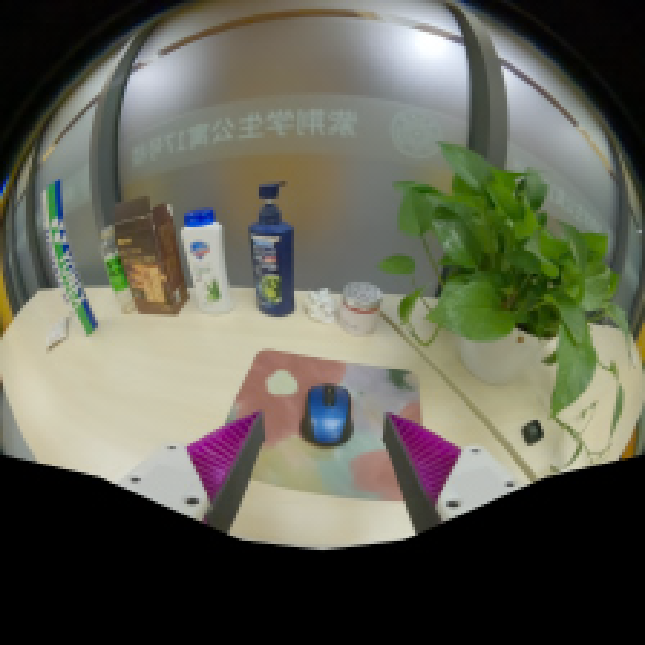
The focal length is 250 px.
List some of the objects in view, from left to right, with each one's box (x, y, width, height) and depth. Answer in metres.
- brown box: [115, 196, 75, 118]; 0.352 m
- white bottle with blue cap: [181, 210, 52, 104]; 0.372 m
- colorful mouse pad: [227, 351, 193, 150]; 0.348 m
- dark blue pump bottle: [248, 181, 46, 136]; 0.376 m
- blue computer mouse: [302, 383, 52, 63]; 0.274 m
- crumpled white tissue: [305, 288, 32, 34]; 0.464 m
- small round jar: [337, 282, 46, 55]; 0.407 m

